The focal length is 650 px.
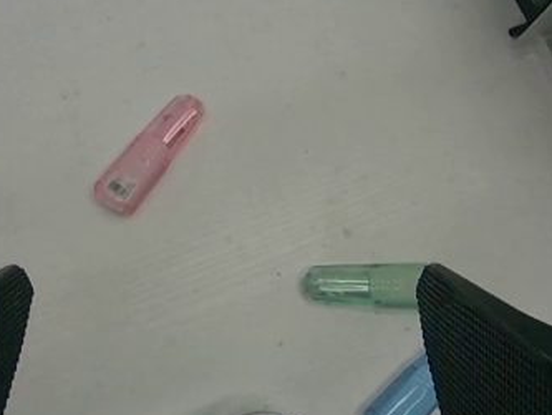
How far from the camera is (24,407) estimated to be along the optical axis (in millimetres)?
339

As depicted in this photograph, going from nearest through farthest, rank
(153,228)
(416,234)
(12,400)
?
(12,400) → (153,228) → (416,234)

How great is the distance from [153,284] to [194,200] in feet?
0.183

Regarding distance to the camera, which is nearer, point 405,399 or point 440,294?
point 440,294

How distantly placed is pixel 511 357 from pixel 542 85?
0.388m

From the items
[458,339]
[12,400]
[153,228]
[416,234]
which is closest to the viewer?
[458,339]

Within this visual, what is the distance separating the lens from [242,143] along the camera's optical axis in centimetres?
39.9

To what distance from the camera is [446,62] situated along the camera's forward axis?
43.7 cm

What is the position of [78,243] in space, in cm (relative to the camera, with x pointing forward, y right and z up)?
(36.8, -11.3, -2.0)

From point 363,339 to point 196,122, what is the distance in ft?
0.536

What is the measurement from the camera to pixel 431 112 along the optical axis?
1.395ft

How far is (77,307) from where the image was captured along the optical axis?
1.174 feet

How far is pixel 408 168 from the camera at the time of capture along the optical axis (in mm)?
412

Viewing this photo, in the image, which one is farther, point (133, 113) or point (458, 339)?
point (133, 113)

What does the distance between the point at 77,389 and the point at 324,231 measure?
167mm

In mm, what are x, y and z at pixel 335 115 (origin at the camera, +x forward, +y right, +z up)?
(414, 38, 59)

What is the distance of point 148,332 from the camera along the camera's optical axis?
360 millimetres

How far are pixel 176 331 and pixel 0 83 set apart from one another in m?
0.184

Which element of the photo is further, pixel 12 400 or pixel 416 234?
pixel 416 234

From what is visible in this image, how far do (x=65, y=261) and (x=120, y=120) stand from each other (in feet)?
0.300

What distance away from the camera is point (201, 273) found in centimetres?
37.4

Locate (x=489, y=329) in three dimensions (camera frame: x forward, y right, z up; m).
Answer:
(0.108, 0.035, -0.020)

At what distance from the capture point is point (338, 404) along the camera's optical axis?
36.6 cm
